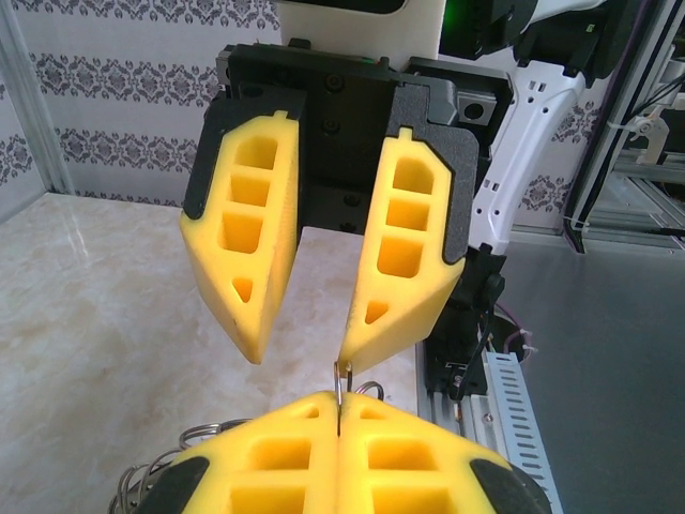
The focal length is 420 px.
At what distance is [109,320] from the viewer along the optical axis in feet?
1.79

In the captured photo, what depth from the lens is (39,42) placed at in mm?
723

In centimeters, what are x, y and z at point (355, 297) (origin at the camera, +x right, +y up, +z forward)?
(0.5, -0.9, 10.1)

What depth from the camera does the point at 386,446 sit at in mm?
72

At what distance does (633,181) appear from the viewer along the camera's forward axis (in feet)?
3.30

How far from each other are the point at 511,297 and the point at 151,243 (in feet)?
1.89

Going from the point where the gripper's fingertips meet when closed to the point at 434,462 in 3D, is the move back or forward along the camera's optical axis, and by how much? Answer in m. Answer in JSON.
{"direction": "back", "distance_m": 0.027}

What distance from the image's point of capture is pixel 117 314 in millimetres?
558

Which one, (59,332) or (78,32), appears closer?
(59,332)

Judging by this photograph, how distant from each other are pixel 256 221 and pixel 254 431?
5.4 centimetres

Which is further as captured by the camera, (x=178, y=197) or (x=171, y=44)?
(x=178, y=197)

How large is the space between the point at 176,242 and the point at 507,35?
1.981ft

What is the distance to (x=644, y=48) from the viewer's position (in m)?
0.59

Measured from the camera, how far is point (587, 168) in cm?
70.4

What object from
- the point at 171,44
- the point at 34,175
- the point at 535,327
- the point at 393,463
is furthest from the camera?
the point at 34,175

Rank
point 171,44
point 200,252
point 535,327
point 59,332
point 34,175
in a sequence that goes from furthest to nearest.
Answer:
point 34,175 > point 171,44 > point 535,327 > point 59,332 > point 200,252

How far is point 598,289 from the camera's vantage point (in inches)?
25.75

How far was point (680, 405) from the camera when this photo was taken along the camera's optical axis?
1.593 feet

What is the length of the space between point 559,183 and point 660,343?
307mm

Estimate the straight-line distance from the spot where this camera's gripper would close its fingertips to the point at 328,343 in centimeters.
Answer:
44.8

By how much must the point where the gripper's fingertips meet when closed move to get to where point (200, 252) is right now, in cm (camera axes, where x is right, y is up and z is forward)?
(-3.4, 3.6, 1.0)

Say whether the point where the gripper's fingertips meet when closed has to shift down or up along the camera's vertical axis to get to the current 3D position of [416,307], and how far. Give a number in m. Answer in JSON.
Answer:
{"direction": "up", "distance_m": 0.023}

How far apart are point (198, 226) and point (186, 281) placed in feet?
1.80

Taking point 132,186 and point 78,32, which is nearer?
point 78,32

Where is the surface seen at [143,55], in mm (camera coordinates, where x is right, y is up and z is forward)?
(-327, 351, 713)

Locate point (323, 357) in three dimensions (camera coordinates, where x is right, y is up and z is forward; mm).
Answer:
(-14, -118, 517)

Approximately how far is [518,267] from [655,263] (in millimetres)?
255
